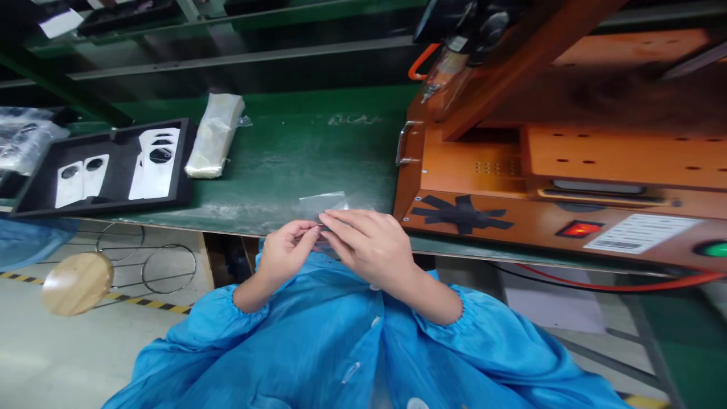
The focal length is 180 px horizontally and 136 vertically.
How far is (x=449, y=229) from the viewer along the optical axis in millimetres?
323

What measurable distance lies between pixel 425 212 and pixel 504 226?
3.89 inches

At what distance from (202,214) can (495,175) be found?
1.605ft

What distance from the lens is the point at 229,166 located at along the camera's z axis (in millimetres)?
345

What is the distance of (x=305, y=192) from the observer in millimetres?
356

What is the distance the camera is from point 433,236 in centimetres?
39.5

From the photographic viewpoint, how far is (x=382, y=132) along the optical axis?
43.1 centimetres

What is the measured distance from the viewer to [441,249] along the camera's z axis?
36.9 centimetres

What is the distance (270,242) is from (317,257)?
9.17 inches

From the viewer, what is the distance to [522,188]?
30.0 cm

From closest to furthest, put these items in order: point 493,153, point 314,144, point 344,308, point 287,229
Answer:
point 287,229, point 344,308, point 493,153, point 314,144

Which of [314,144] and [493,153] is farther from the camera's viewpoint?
[314,144]

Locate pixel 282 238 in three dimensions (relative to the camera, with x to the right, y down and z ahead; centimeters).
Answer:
(-10.6, 6.2, 22.6)

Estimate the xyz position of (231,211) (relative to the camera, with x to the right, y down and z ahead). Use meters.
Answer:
(-0.263, 0.019, 0.311)

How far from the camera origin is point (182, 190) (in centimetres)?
30.2

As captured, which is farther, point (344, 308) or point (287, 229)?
point (344, 308)

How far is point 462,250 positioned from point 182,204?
1.829 feet

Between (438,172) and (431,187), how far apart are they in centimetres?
3.0

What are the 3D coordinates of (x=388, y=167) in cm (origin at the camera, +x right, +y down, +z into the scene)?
(4.1, -9.9, 40.4)

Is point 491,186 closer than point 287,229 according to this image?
No

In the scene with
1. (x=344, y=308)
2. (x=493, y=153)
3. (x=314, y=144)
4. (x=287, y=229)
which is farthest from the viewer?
(x=314, y=144)

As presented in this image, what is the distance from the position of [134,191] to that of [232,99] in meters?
0.37

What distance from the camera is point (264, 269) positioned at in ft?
0.71
